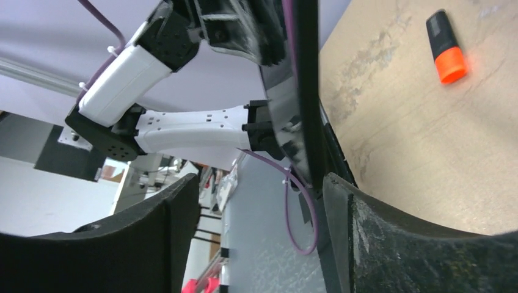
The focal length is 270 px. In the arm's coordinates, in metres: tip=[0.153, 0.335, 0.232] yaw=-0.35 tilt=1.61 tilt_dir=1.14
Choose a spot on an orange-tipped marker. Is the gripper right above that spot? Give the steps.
Orange-tipped marker: pixel (448, 58)
Going straight down, the gripper lands at: (495, 249)
Offset right in the picture: about 0.075 m, ignoring height (the point only appears left of the landing spot because of the viewpoint)
Offset up in the picture: about 0.184 m
Picture right, in the arm's axes = (cos(yaw), sin(yaw)) = (cos(-0.35), sin(-0.35)) = (0.939, -0.343)
Picture up, in the arm's axes = (-sin(yaw), cos(yaw)) = (0.343, 0.939)
Move = offset right * picture right + offset up * picture up = 0.075 * (0.939, -0.343) + 0.184 * (0.343, 0.939) = (0.134, 0.147) m
Goal = tip + move = (0.153, 0.335) + (0.134, 0.147) = (0.287, 0.482) m
Distance to move = sqrt(0.134^2 + 0.147^2) = 0.199 m
Lined up (within 0.02 m)? 0.199 >= 0.02, so no
